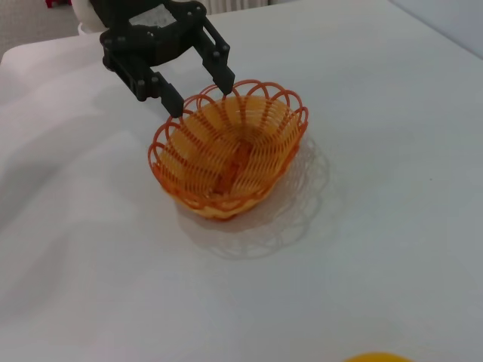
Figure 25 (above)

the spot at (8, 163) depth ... 0.466 m
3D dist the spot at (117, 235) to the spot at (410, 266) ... 0.227 m
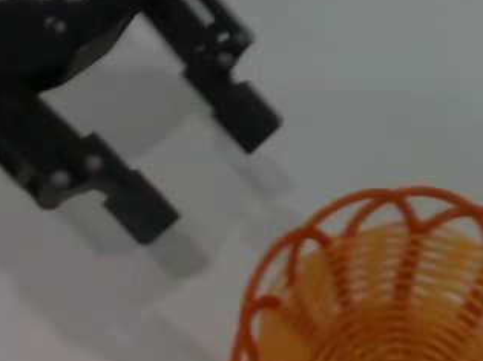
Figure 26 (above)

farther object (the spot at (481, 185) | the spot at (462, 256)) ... The spot at (481, 185)
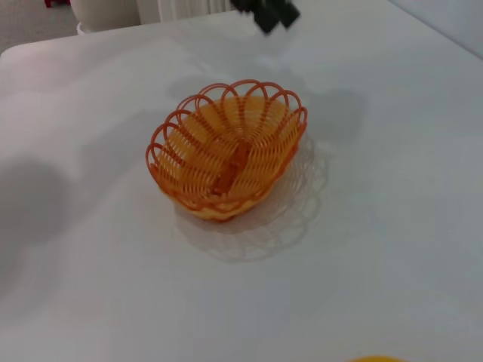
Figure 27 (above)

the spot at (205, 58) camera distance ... 0.650 m
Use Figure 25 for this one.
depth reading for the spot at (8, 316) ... 0.328 m
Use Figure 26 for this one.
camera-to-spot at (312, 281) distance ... 0.278 m
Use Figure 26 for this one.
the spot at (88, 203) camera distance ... 0.314 m
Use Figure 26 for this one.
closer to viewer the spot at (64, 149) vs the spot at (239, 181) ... The spot at (64, 149)
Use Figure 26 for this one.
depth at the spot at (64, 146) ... 0.236 m
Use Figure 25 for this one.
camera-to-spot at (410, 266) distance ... 0.332 m
